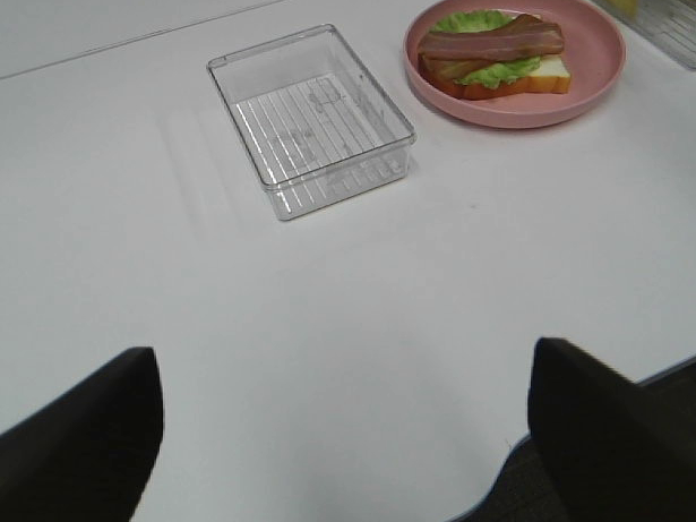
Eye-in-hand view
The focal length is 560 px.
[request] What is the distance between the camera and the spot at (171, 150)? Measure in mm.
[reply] The depth is 529mm.
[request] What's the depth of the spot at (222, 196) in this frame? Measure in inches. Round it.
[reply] It's about 19in away.
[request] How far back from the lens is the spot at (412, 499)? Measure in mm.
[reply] That's 335mm.
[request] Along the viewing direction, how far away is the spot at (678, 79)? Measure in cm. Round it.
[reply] It's about 54cm away.
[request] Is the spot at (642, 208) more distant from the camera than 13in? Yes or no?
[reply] yes
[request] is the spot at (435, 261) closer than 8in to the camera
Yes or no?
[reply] no
